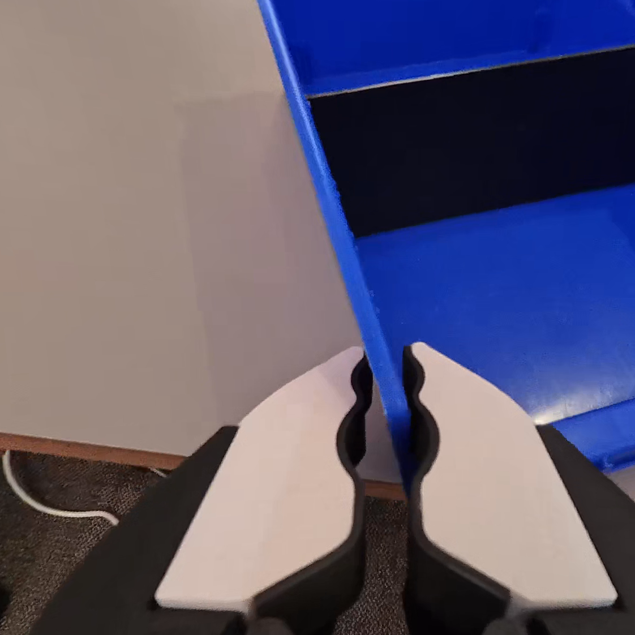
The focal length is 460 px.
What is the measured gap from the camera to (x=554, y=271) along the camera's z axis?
8.58 inches

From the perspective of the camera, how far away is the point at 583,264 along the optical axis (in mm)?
218

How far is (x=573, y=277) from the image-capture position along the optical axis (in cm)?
21.5

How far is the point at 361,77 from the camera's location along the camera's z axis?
311 mm

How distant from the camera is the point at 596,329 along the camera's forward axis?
19.8cm

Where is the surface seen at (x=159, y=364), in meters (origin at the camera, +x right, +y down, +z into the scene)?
(-0.067, 0.024, 0.217)

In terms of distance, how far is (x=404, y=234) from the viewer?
0.241 metres

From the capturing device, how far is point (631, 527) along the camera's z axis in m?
0.061

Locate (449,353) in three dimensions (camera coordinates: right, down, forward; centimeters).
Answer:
(6.2, 1.8, 20.1)

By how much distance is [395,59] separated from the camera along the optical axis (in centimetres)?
30.9

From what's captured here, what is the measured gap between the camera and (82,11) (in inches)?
15.02
